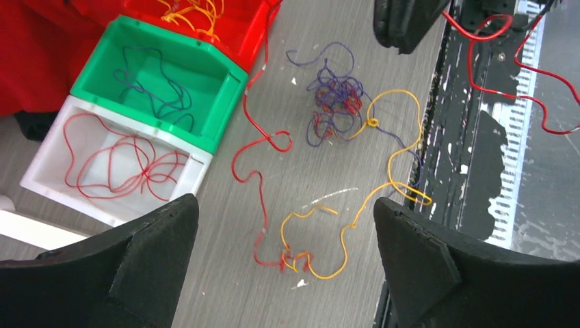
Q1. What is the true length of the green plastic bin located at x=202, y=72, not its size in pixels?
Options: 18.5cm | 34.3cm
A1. 18.5cm

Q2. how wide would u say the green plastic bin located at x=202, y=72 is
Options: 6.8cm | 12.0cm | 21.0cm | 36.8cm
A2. 12.0cm

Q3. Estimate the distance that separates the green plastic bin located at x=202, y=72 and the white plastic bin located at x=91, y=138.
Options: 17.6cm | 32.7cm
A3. 17.6cm

